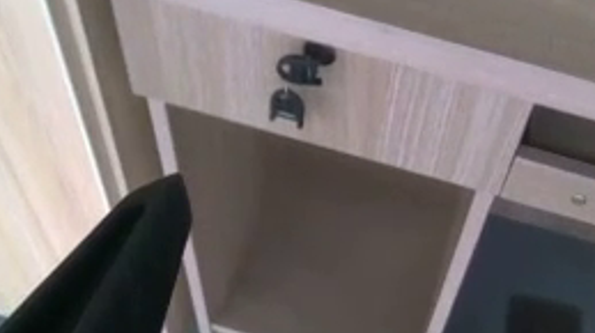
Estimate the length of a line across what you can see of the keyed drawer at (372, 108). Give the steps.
Actual span ≈ 28.8 cm
Endpoints: (121, 39), (513, 148)
Apparent span = sqrt((513 - 121)^2 + (148 - 39)^2) = 407 px
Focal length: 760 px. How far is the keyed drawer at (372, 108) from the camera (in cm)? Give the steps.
Distance from the camera = focal length * actual span / apparent span = 760 * 28.8 / 407 = 53.8 cm
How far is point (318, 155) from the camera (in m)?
1.12
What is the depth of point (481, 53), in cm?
45.2
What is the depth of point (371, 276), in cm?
102.7
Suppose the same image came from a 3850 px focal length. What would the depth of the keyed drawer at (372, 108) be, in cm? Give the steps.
Distance from the camera = focal length * actual span / apparent span = 3850 * 28.8 / 407 = 272.4 cm
